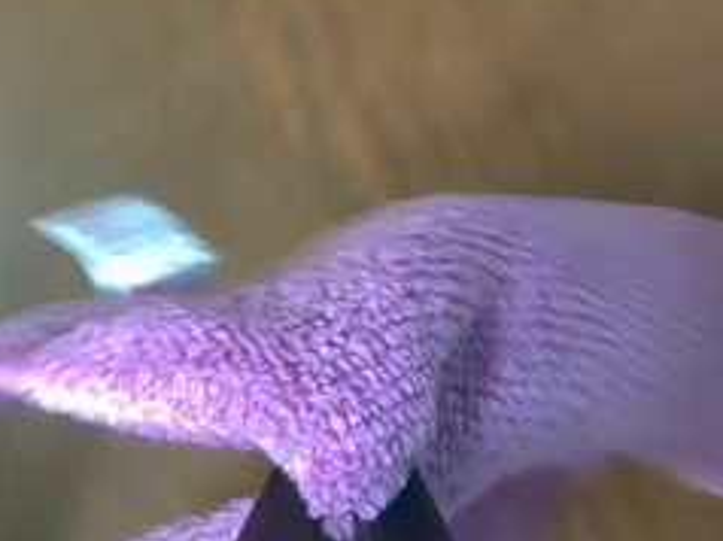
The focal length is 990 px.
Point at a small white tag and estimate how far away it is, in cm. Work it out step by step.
Location: (138, 250)
Edges: (114, 199), (137, 290)
Span in pixels = sqrt((137 - 114)^2 + (290 - 199)^2) = 94 px
True span ≈ 2.9 cm
Depth = focal length * true span / span in pixels = 990 * 2.9 / 94 = 30.5 cm
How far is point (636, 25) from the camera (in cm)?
34.1
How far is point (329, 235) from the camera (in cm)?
31.1
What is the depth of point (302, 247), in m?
0.310
